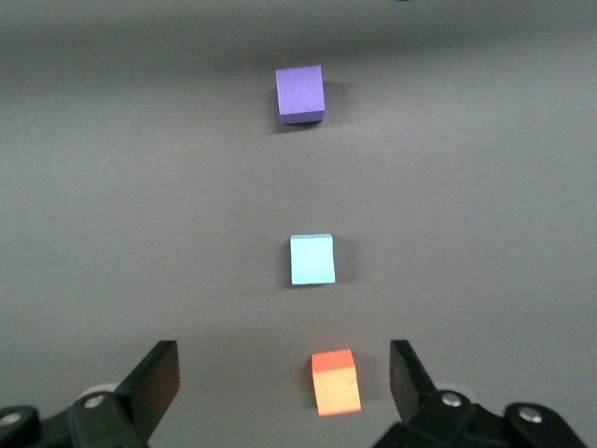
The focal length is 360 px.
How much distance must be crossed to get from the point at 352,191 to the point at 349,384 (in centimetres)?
27.5

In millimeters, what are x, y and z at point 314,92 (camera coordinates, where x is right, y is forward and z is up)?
(19, 480, 177)

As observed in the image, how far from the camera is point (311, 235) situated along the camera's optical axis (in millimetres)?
544

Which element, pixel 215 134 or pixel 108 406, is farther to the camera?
pixel 215 134

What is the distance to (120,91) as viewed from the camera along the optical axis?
53.8 centimetres

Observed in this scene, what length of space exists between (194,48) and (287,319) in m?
0.43

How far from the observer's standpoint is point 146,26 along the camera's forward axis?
53.3cm

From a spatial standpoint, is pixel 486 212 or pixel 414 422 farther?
pixel 486 212

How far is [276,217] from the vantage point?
0.55m

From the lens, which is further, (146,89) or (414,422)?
(146,89)

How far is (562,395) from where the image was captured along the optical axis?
0.56 meters

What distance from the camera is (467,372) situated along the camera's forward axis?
0.56 metres

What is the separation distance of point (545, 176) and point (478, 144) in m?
0.11

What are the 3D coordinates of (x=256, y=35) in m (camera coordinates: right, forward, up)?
(-0.066, 0.532, 0.281)

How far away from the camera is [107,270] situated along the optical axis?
55.3 centimetres

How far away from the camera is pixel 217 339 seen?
0.56 metres

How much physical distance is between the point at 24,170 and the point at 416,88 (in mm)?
606

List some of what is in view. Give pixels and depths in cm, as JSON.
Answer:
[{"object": "blue block", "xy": [312, 259], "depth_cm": 51.2}]
